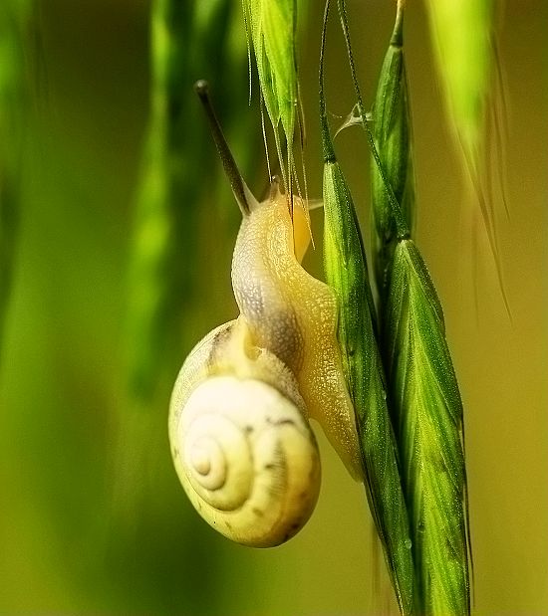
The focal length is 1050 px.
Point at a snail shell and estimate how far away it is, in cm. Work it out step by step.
Pixel: (243, 443)
Endpoints: (211, 333), (273, 544)
Span in pixels = √((273 − 211)² + (544 − 333)²) = 220 px
Actual span ≈ 1.1 cm
Distance from the camera = focal length × actual span / span in pixels = 1050 × 1.1 / 220 = 5.2 cm
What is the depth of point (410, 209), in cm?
5.1
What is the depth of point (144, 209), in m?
0.058
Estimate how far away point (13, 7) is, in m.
0.056
